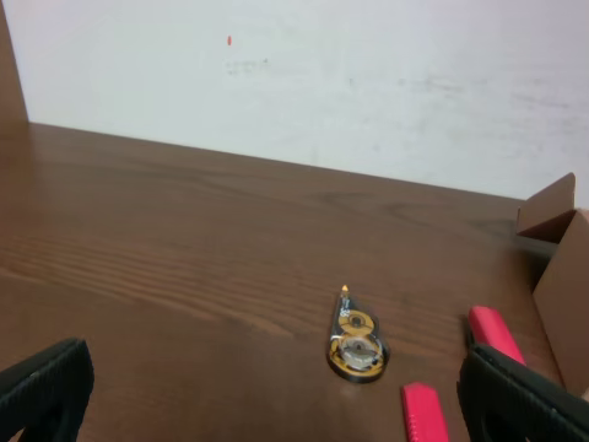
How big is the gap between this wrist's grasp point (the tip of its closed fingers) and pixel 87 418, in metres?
0.212

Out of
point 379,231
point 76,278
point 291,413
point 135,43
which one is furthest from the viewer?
point 135,43

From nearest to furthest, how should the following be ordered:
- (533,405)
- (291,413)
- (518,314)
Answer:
(533,405), (291,413), (518,314)

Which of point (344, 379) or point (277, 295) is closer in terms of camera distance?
point (344, 379)

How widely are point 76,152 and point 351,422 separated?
0.523 metres

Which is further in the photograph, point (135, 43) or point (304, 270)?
point (135, 43)

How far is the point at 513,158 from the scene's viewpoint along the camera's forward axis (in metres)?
0.589

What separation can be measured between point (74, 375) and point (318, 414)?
0.214 meters

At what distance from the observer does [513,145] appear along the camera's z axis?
0.578 metres

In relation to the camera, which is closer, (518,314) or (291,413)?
(291,413)

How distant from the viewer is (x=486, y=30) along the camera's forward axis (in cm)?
51.4

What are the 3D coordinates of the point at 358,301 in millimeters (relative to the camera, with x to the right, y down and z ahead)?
(57, 72, 360)

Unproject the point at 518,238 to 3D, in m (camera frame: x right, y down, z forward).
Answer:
(0.270, 0.022, 0.493)

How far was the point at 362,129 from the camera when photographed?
1.971ft

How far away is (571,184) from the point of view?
0.398m

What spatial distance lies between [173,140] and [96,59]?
0.171 metres

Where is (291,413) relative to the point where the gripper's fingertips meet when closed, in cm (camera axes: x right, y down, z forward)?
(0.4, 9.4, 16.9)

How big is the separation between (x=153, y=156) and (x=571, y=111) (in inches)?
22.89

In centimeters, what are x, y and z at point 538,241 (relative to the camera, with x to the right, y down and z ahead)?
(29.3, 2.5, 49.3)

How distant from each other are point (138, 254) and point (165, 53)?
356 millimetres

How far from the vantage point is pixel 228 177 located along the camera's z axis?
21.70 inches

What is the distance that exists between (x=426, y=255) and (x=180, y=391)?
0.290 m

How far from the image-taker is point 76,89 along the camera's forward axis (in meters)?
0.642

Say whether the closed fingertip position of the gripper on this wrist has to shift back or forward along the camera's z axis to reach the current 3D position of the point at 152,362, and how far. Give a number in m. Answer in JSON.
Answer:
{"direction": "forward", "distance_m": 0.187}

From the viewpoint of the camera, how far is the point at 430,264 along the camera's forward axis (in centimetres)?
42.7

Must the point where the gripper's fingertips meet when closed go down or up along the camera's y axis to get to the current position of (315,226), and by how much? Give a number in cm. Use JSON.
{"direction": "up", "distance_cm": 2.8}

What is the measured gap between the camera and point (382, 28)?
532mm
